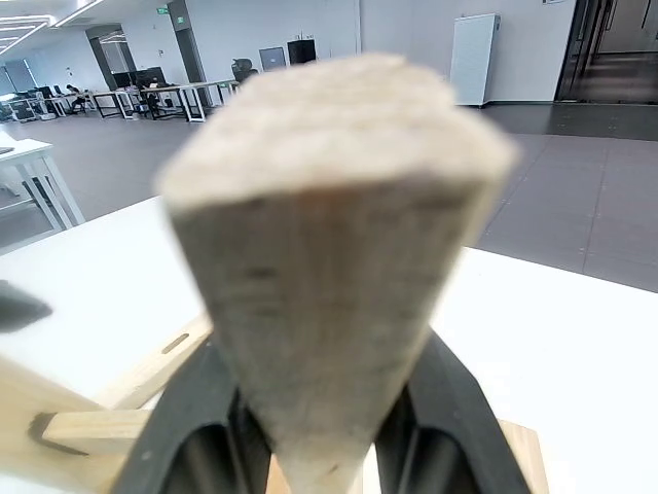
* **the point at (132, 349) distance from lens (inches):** 13
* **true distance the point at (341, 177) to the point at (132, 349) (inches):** 15
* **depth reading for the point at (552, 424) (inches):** 9
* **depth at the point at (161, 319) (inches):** 14
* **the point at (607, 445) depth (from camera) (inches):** 8
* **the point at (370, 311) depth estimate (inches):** 2
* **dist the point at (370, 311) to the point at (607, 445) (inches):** 11
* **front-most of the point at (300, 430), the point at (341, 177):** point at (341, 177)
